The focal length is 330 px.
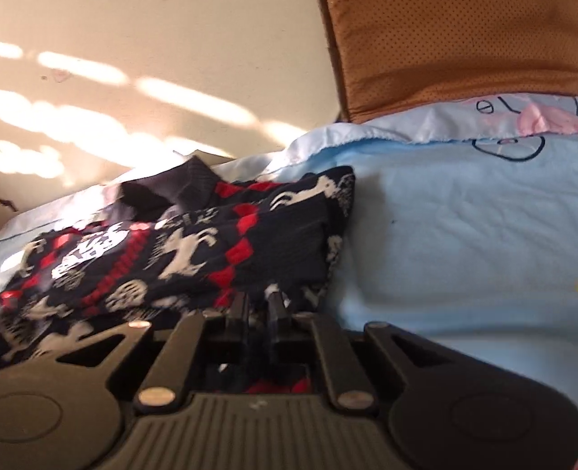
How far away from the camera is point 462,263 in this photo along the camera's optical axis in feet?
0.627

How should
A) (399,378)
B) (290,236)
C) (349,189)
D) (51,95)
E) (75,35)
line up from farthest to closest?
(51,95) > (75,35) > (349,189) > (290,236) > (399,378)

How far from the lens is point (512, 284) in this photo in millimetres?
163

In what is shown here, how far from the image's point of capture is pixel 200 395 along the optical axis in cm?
5.7

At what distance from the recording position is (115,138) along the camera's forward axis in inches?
16.00

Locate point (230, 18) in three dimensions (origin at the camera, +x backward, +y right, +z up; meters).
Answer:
(-0.303, -0.058, 0.232)

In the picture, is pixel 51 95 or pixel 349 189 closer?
pixel 349 189

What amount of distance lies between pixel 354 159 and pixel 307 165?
5.0cm

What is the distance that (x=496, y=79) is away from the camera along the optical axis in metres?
0.303

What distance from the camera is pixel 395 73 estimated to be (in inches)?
12.47

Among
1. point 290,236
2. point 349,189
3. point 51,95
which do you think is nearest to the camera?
point 290,236

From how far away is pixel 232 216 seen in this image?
10.53 inches

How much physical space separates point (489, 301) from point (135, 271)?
25.2 cm

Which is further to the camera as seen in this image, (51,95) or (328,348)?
(51,95)

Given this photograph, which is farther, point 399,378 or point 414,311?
point 414,311

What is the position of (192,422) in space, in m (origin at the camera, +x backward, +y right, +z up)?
(-0.050, -0.016, -0.033)

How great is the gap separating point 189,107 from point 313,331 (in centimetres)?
36.7

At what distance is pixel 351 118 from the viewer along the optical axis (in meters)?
0.365

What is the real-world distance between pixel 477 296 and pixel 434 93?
0.827 ft

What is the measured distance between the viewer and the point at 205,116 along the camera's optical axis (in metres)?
0.385

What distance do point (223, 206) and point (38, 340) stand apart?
0.215 meters

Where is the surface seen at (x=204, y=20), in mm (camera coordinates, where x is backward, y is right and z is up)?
(-303, -87, 234)

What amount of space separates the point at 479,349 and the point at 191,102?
1.255 ft
